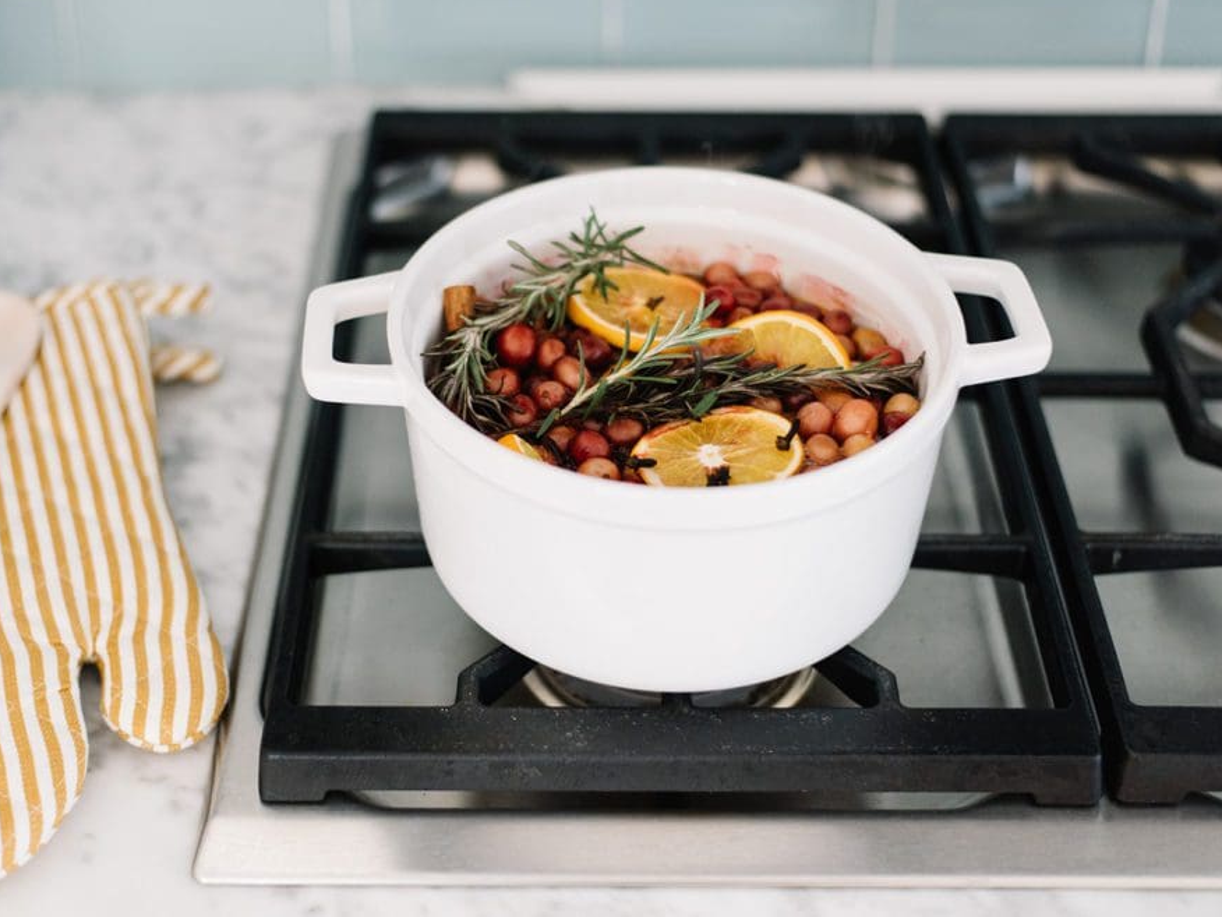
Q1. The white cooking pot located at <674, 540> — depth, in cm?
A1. I'd say 91.1cm.

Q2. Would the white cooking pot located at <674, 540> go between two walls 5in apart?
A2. No

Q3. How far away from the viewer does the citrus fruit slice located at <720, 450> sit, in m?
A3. I'd say 0.994m.

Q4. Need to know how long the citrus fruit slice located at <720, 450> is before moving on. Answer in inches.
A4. I'd put the citrus fruit slice located at <720, 450> at 2.8in.

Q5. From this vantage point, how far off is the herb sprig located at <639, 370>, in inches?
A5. Somewhere near 40.6in.

